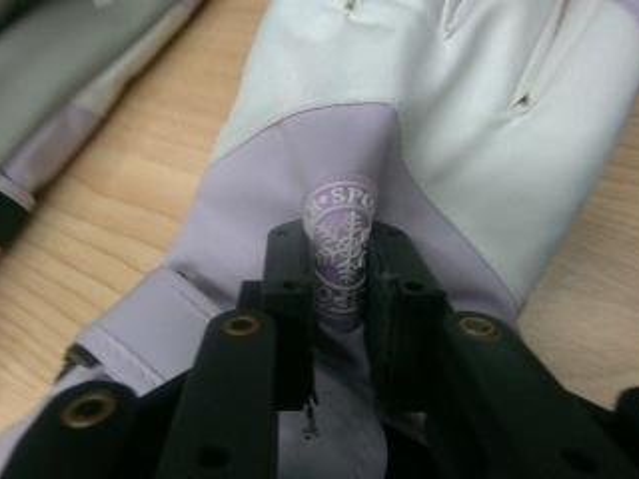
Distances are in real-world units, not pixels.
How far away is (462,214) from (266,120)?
0.168 ft

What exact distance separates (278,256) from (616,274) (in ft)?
0.320

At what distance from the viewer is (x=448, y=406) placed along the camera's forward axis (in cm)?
6.8

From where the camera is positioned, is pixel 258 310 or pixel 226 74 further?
pixel 226 74

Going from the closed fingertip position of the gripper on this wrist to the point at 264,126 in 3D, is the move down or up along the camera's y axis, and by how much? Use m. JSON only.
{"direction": "up", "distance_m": 0.036}

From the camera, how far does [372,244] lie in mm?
92

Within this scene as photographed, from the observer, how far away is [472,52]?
0.351 ft

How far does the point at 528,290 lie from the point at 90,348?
10.1 centimetres

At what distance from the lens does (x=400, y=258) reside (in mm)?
85

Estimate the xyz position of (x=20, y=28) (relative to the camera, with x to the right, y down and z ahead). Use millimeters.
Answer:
(-116, -82, 159)

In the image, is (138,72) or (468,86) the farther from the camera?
(138,72)

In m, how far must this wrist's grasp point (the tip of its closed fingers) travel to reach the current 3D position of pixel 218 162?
0.041

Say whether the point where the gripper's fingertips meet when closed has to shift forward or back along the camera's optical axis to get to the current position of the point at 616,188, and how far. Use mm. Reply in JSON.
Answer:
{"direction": "forward", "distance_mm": 22}

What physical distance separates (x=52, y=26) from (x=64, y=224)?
0.079m

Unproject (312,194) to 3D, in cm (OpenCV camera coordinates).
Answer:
(-0.2, -1.0, 9.6)

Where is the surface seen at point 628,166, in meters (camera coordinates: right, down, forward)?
(0.093, -0.022, 0.138)

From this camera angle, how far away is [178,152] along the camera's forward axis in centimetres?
16.2

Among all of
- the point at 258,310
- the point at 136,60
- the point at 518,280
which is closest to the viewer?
the point at 258,310

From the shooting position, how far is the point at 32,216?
15.7cm

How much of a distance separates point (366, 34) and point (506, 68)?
0.036 metres

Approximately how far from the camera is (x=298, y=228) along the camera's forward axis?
0.098m

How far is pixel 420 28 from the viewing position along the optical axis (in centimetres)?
10.3

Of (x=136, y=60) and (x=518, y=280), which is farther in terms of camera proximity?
(x=136, y=60)

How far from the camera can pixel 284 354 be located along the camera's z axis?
0.075 meters

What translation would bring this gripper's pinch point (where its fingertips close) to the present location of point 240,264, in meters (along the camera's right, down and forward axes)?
(-0.022, -0.002, 0.001)

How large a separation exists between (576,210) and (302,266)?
70mm

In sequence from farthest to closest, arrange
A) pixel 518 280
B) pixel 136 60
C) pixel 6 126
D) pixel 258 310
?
1. pixel 136 60
2. pixel 6 126
3. pixel 518 280
4. pixel 258 310
